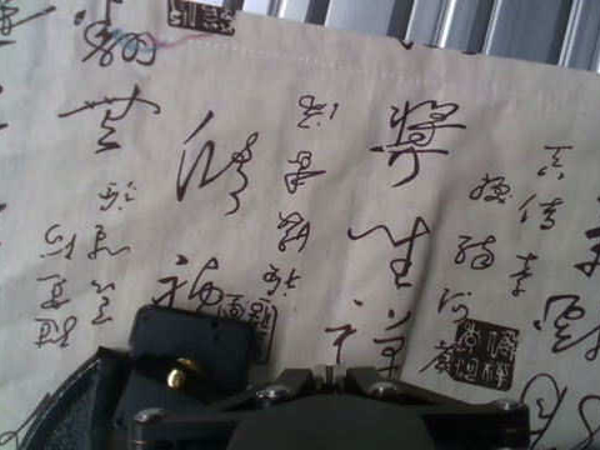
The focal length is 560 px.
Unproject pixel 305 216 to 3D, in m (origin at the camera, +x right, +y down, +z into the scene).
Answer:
(0.003, -0.004, 0.272)

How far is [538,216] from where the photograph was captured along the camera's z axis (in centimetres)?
27.1

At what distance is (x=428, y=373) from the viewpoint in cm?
27.2

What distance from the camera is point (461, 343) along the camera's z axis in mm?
273

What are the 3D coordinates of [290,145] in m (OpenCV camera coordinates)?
(-0.004, -0.038, 0.273)

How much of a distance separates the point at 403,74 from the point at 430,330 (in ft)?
0.411

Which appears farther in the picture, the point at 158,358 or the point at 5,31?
the point at 5,31

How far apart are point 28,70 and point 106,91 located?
3.7 cm

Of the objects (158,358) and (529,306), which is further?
(529,306)

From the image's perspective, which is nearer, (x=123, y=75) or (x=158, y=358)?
(x=158, y=358)

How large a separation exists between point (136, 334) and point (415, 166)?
0.149 meters

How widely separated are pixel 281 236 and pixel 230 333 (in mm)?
51

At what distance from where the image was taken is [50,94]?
0.897 ft

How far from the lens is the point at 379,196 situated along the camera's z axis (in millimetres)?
271

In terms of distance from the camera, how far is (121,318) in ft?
0.905

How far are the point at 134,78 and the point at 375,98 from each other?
115 millimetres

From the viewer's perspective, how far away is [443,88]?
270 millimetres

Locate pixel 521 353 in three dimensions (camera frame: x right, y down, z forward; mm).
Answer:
(108, 63, 270)

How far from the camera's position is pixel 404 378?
27.1cm

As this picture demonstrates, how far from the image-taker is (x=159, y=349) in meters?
0.255
